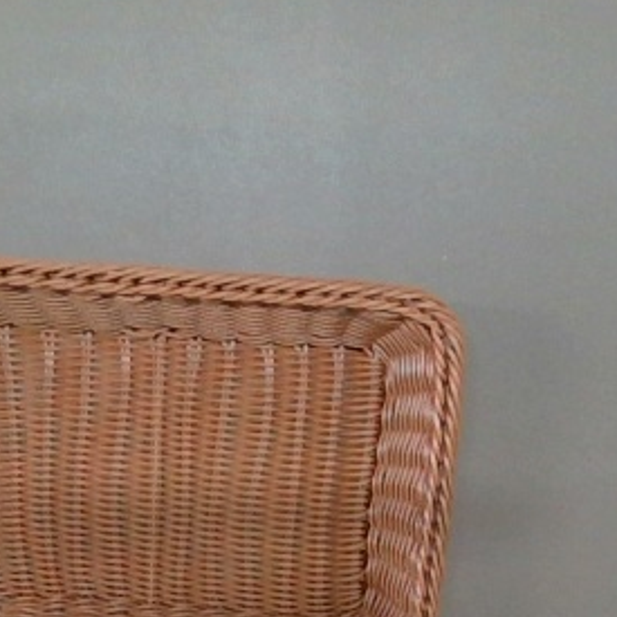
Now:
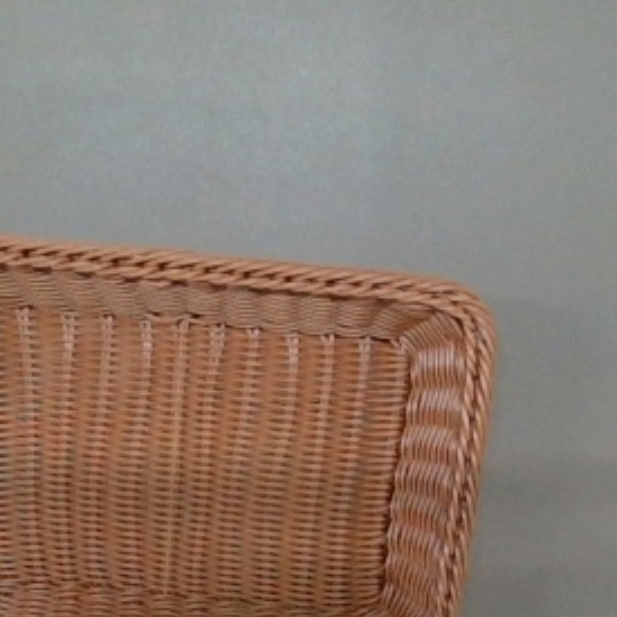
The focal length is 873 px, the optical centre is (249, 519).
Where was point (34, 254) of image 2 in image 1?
[12, 273]
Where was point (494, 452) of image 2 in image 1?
[470, 455]
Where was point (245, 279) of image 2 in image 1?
[217, 292]
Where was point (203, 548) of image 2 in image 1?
[186, 558]
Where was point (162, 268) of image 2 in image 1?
[136, 283]
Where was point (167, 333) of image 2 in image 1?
[145, 347]
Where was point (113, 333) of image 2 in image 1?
[92, 348]
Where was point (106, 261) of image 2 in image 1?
[81, 278]
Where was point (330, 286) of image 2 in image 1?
[301, 296]
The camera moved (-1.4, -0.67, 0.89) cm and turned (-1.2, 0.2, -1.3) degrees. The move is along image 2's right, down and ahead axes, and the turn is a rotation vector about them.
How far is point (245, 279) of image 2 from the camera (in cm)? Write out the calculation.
In image 1: (217, 292)
Lens distortion: small
Corrected for the turn = (217, 292) rotated by (1.2, -0.2, 1.3) degrees = (219, 272)
Disparity in x = 219 − 245 = -26 px
Pixels from centre = 219 − 249 = -30 px
Depth = (focal length × move right − pixels from centre × move ahead) ÷ disparity = (873 × (-1.4) − (-30) × 0.89) ÷ (-26) = (-1222.2 − (-26.7)) ÷ (-26) = -1195.5 ÷ (-26) = 46.0 cm
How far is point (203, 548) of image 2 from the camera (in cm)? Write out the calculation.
In image 1: (186, 558)
Lens distortion: small
Corrected for the turn = (186, 558) rotated by (1.2, -0.2, 1.3) degrees = (182, 538)
Disparity in x = 182 − 203 = -21 px
Pixels from centre = 182 − 249 = -67 px
Depth = (focal length × move right − pixels from centre × move ahead) ÷ disparity = (873 × (-1.4) − (-67) × 0.89) ÷ (-21) = (-1222.2 − (-59.63)) ÷ (-21) = -1162.57 ÷ (-21) = 55.4 cm
